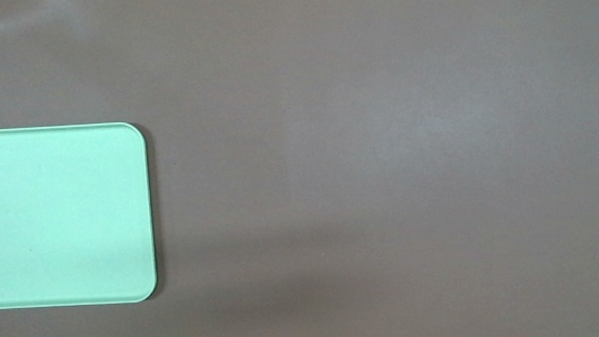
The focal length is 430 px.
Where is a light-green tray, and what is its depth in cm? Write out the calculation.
Position in the image: (75, 244)
Opposite edges: (67, 126), (75, 304)
Size in the image = √((75 − 67)² + (304 − 126)²) = 178 px
True size ≈ 26.7 cm
Distance from the camera = focal length × true size / size in the image = 430 × 26.7 / 178 = 64.5 cm
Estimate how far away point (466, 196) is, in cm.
62.6
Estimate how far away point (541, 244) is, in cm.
62.8
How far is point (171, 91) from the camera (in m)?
0.626
